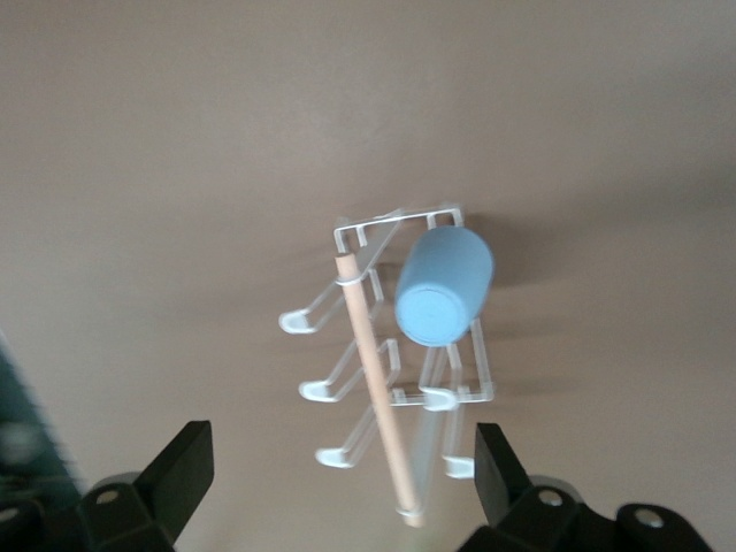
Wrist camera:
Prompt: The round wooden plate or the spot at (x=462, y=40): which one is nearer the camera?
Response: I don't see the round wooden plate anywhere in the frame.

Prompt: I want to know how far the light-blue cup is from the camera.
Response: Around 314 millimeters

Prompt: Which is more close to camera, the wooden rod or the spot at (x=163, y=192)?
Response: The wooden rod

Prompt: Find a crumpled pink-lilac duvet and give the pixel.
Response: This image doesn't seem to have a crumpled pink-lilac duvet in it.

